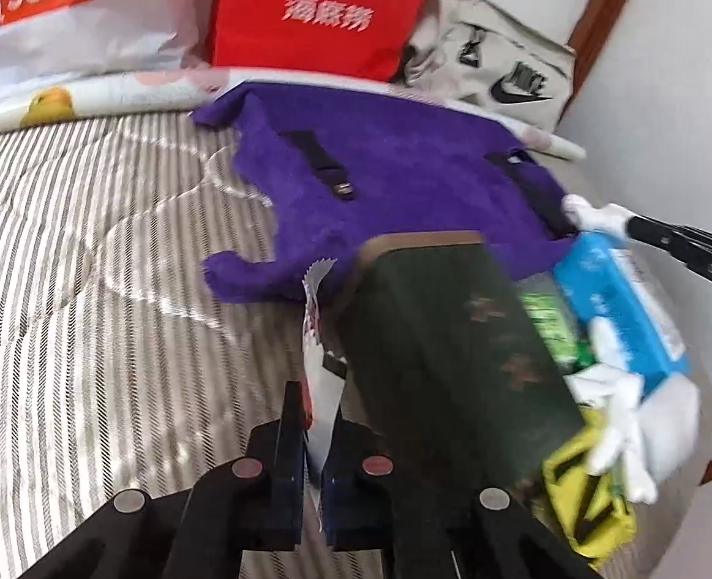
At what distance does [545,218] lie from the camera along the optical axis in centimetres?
36.5

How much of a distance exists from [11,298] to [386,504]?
0.213 m

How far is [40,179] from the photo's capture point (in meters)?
0.190

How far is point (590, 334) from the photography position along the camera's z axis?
0.266 meters

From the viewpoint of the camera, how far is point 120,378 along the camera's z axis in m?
0.148

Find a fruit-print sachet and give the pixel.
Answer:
(313, 313)

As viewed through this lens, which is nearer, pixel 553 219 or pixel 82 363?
pixel 82 363

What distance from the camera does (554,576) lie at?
0.045 metres

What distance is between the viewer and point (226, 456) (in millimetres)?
147

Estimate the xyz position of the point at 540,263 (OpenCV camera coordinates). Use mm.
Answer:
(151, -21, 280)

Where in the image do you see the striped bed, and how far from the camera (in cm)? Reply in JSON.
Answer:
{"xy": [37, 331], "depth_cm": 14.1}

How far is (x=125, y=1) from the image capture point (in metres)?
0.187

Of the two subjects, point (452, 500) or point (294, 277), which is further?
point (294, 277)

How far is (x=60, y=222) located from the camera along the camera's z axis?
0.596ft

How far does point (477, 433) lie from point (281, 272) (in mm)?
113

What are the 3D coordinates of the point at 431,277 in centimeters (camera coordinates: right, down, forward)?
(3.3, -0.5, 16.4)

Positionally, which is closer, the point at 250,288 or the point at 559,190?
the point at 250,288

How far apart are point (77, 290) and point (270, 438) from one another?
156 mm

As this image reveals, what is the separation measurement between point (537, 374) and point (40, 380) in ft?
0.762
